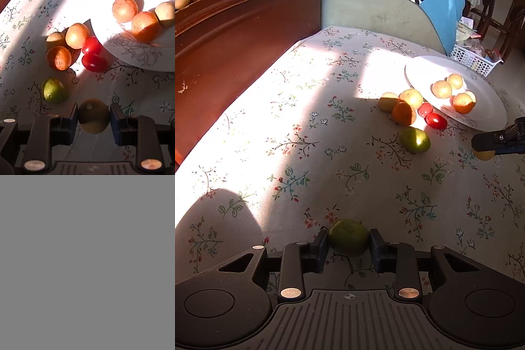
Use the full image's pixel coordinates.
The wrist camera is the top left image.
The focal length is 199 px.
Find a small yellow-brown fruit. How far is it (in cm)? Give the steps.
Location: (94, 116)
Edges: (94, 98), (94, 134)
Apparent span = 134 - 98 = 36 px
Actual span ≈ 2.6 cm
Depth = focal length · actual span / apparent span = 199 · 2.6 / 36 = 14.4 cm
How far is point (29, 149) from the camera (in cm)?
6.5
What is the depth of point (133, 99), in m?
0.197
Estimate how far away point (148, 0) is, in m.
0.238
